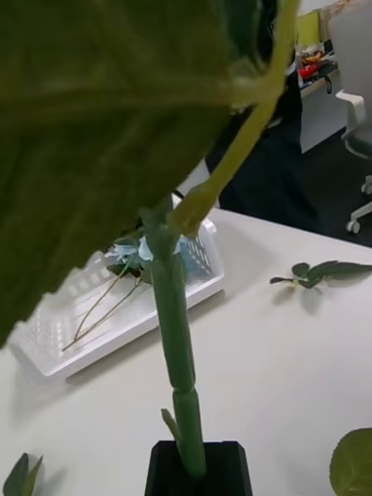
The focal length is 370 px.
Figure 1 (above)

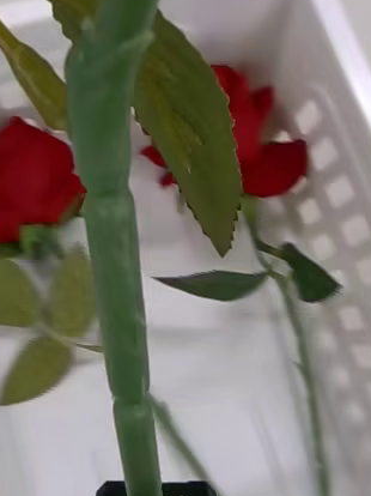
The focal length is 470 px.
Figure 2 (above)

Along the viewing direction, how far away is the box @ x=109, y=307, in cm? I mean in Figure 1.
The z-distance from the camera to the box @ x=109, y=307 is 72.0 cm.
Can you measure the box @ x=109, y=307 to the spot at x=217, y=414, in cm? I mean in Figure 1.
The distance from the box @ x=109, y=307 to the spot at x=217, y=414 is 35.3 cm.
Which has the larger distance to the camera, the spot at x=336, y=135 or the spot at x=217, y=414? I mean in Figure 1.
Between the spot at x=217, y=414 and the spot at x=336, y=135, the one that lies farther from the camera is the spot at x=336, y=135.
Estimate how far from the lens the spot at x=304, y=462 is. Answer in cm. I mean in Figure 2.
The distance between the lens and the spot at x=304, y=462 is 30.5 cm.
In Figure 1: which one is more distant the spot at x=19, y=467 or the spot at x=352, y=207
Measured from the camera, the farther of the spot at x=19, y=467 and the spot at x=352, y=207 is the spot at x=352, y=207.
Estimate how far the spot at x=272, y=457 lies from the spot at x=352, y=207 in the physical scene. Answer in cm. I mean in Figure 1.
The distance from the spot at x=352, y=207 to the spot at x=272, y=457 is 191.9 cm.
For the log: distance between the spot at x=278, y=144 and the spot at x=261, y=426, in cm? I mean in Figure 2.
A string stretched from the spot at x=278, y=144 to the spot at x=261, y=426 would measure 18.0 cm.
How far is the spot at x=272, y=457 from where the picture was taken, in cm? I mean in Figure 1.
The camera is separated from the spot at x=272, y=457 by 36.5 cm.
